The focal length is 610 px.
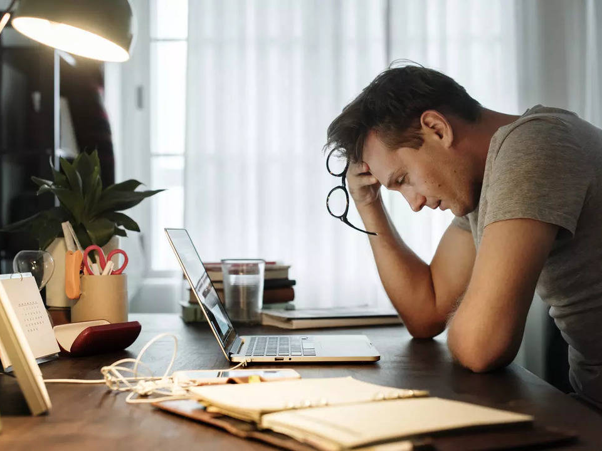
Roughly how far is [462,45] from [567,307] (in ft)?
7.46

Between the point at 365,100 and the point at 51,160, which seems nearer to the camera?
the point at 365,100

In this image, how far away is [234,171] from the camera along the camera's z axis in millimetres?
3163

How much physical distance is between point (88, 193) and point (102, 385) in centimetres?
60

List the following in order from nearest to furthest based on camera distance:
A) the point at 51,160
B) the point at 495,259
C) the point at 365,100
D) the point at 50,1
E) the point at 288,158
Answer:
the point at 495,259 < the point at 50,1 < the point at 365,100 < the point at 51,160 < the point at 288,158

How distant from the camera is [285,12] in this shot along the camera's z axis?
3.19 m

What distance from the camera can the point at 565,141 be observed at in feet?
3.45

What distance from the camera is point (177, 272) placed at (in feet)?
10.4

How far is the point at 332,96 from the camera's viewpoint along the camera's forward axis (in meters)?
3.19

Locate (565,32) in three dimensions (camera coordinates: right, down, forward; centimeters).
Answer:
(137, -101, 321)

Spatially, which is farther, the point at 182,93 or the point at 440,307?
the point at 182,93

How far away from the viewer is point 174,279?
3.18m

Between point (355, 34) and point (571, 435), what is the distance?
2914mm

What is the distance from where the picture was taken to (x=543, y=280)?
125 centimetres

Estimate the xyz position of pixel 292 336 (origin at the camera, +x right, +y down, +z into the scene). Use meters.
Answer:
(-0.02, 0.24, 1.30)

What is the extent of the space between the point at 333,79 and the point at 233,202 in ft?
2.72

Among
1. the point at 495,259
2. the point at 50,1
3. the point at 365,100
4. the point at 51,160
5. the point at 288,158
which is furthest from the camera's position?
the point at 288,158

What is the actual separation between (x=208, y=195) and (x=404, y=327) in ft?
5.99

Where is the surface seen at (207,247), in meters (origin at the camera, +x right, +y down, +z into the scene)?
(-0.48, 0.11, 3.11)

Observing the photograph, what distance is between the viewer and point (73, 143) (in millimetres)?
2410

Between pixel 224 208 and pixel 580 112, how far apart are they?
1925 millimetres

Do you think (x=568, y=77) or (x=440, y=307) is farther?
(x=568, y=77)

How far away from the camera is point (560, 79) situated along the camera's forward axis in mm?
3215
